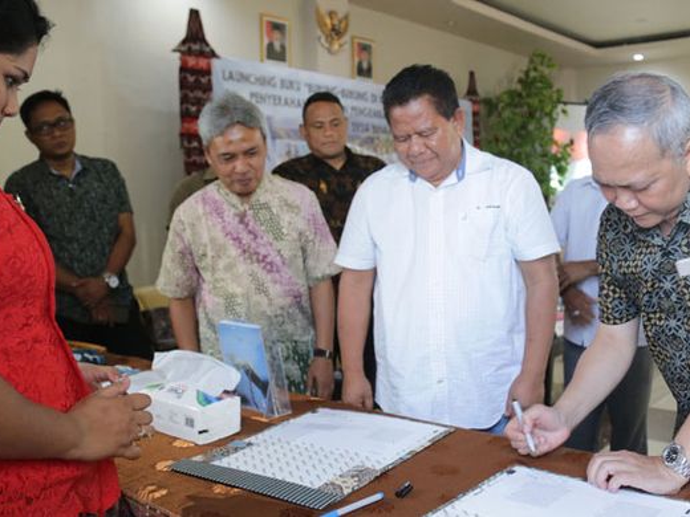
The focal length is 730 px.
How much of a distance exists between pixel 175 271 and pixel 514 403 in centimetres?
123

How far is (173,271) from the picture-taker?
2.23m

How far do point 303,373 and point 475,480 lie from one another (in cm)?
109

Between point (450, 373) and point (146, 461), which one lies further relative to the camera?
point (450, 373)

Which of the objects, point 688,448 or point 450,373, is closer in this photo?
point 688,448

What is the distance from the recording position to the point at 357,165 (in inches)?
132

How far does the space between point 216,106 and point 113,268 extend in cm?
152

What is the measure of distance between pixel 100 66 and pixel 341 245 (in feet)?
8.99

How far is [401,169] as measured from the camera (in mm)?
2014

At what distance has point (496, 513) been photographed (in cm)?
110

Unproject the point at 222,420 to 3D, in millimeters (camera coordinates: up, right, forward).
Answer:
(-347, -261, 1573)

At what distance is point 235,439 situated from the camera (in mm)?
1549

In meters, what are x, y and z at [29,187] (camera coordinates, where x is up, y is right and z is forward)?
(0.31, -1.38, 3.28)

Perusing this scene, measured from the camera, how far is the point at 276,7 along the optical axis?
17.2 ft

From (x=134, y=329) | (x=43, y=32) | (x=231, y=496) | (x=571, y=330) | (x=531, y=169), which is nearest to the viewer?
(x=43, y=32)

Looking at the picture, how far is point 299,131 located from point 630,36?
5.23m

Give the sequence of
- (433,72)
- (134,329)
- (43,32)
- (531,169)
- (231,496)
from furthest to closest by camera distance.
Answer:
(531,169) → (134,329) → (433,72) → (231,496) → (43,32)

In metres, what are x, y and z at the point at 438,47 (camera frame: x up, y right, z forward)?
(2.08, 0.92, 7.14)

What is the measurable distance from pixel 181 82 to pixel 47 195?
4.16 feet

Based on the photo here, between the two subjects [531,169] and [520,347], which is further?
[531,169]

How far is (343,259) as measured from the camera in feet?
6.80

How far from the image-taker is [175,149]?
4683 mm

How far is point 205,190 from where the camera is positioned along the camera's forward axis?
228 centimetres
